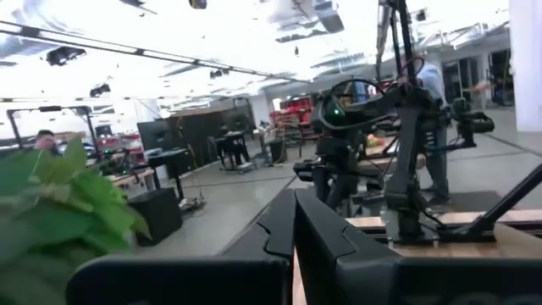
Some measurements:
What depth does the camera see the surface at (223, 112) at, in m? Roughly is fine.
5.45 m

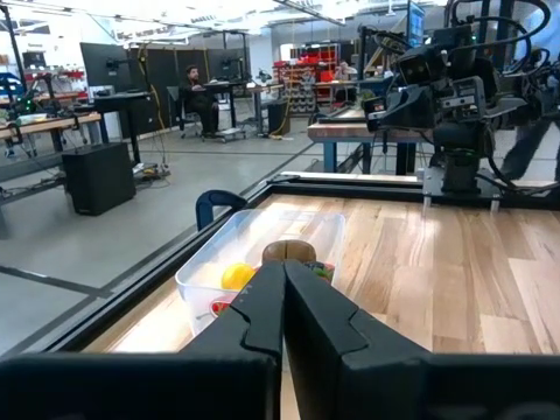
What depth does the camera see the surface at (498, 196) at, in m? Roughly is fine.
0.67 m

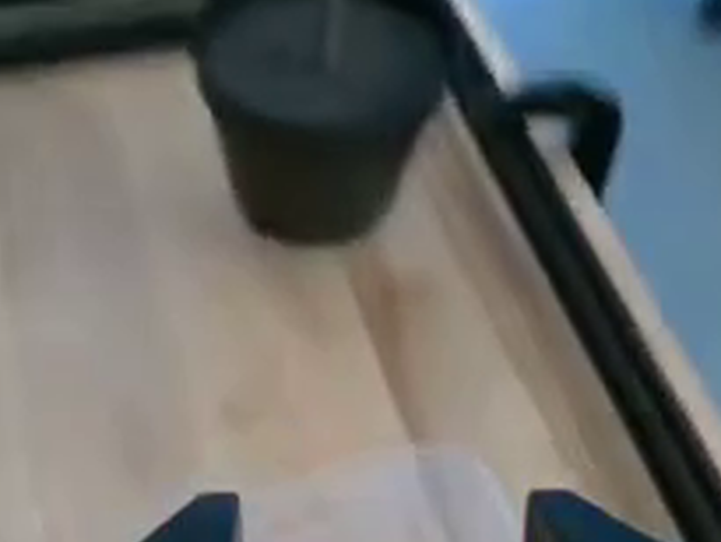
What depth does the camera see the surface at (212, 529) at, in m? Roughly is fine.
0.09 m

